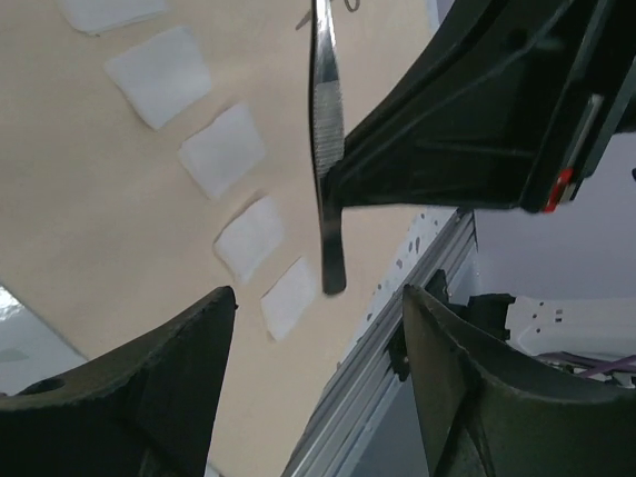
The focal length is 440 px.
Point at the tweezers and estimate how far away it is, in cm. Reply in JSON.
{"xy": [325, 82], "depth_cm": 13.2}
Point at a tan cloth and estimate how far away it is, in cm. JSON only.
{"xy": [99, 230], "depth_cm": 25.3}
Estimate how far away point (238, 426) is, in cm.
35.0
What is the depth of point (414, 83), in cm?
15.5
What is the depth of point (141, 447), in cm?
7.5
